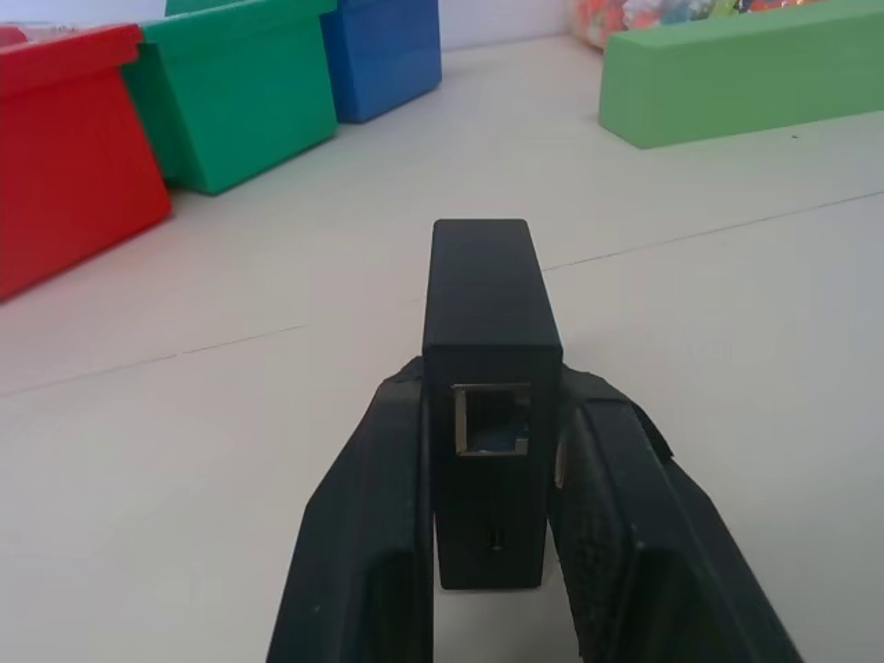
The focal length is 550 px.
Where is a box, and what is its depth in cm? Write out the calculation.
Location: (80, 183)
Endpoints: (84, 32), (84, 257)
Size in the image = 257 − 32 = 225 px
Real size ≈ 9.5 cm
Distance = focal length × real size / size in the image = 550 × 9.5 / 225 = 23.2 cm
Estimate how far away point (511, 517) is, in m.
0.09
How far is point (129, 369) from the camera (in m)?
0.17
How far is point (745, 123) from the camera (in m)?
0.29
